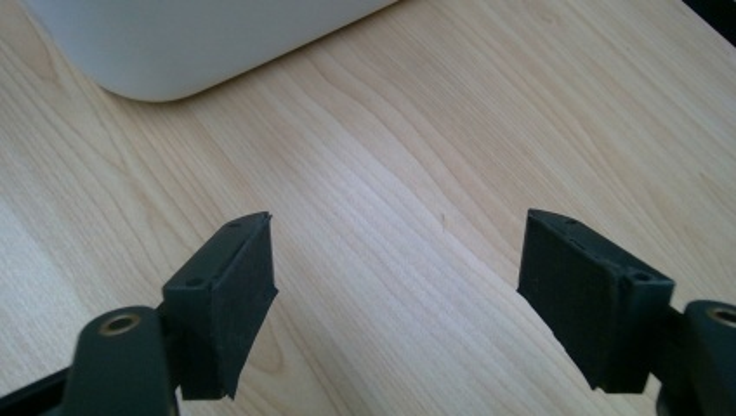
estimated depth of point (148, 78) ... 0.157 m
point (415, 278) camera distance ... 0.174 m
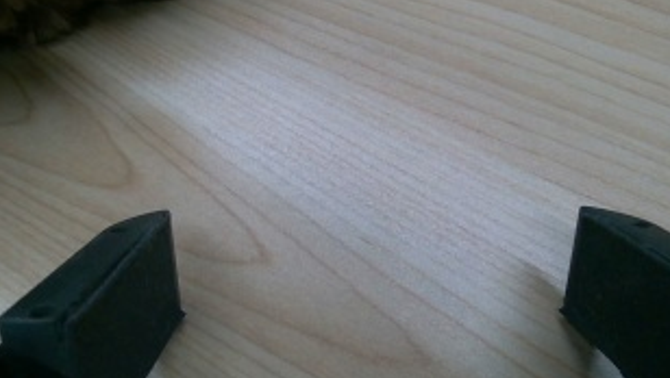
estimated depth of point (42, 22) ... 0.135 m
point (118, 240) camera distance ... 0.074 m
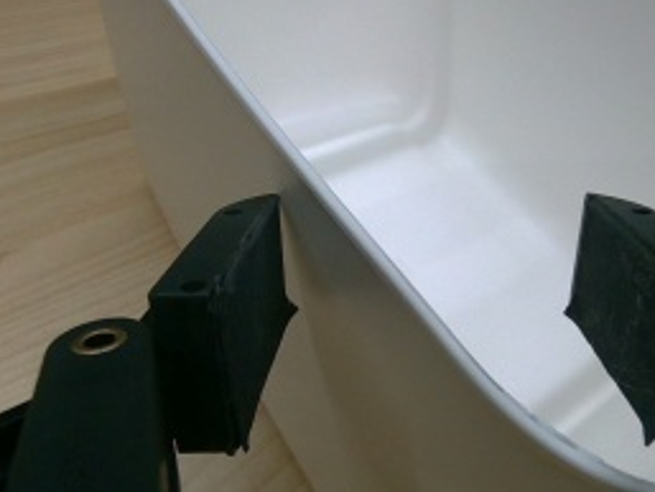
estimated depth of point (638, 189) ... 0.238 m
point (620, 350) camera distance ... 0.090 m
